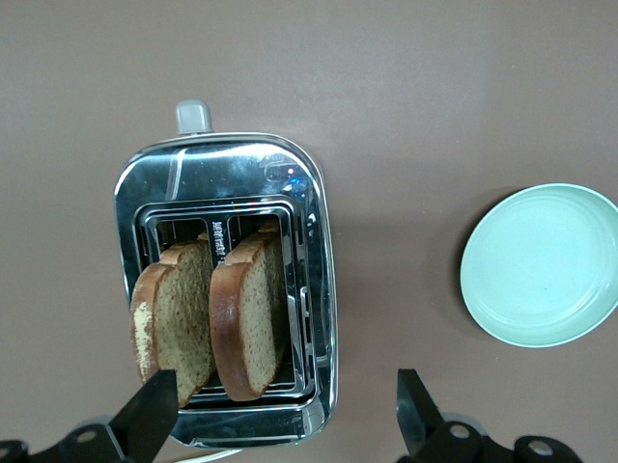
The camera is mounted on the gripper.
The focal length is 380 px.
On which side, left or right, of the fingers is the toaster?
=> Left.
Sideways adjustment for the blue plate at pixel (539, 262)? Round it.
=> From here, 11 in to the right.
remaining fingertip advance to the blue plate? Round it.
=> About 11 in along the axis.
